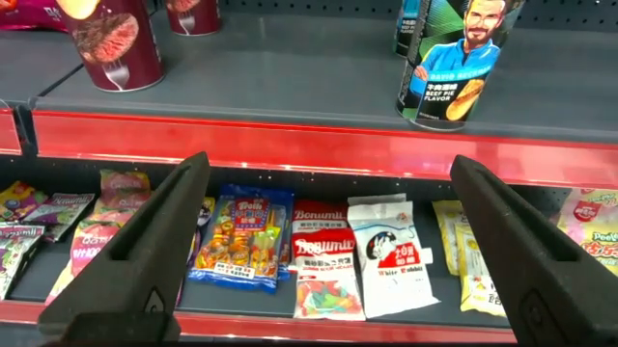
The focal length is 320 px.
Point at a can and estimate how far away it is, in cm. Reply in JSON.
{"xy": [108, 23], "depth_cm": 26.0}
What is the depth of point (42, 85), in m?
0.298
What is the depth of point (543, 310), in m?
0.074
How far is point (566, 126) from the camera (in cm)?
27.5
